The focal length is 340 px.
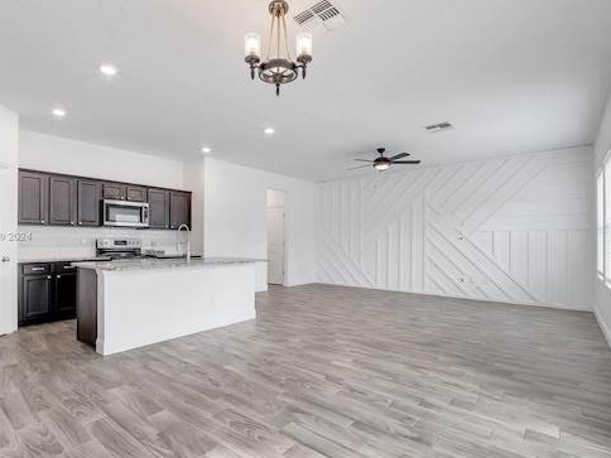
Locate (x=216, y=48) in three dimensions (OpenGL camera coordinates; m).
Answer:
(-0.79, 1.57, -2.95)

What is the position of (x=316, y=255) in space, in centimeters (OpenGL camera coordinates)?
(25, -77, -989)

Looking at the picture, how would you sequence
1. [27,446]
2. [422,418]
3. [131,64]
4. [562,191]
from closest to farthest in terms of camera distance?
[27,446] → [422,418] → [131,64] → [562,191]

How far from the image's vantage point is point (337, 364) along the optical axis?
340cm

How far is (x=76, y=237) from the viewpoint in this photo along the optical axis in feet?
17.5

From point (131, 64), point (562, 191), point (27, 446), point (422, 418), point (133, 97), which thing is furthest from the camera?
point (562, 191)

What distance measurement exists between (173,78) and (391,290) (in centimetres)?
680

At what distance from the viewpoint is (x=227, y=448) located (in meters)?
1.95

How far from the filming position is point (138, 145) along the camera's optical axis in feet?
19.1

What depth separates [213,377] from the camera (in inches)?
115

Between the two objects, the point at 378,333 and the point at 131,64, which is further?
the point at 378,333

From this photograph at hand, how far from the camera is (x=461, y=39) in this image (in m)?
2.97

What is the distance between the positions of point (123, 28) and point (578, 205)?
7.38 m

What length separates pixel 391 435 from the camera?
2.20 meters

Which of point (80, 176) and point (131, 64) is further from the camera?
point (80, 176)

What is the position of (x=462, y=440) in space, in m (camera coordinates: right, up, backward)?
(0.96, -1.32, -2.19)

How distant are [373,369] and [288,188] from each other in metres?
6.25

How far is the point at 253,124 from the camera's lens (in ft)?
16.1

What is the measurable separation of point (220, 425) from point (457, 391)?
1937 mm

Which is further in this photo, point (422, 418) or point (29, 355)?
point (29, 355)

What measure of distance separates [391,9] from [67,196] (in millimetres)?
5044

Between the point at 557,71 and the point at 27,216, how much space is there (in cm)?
660

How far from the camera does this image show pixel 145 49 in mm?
2910
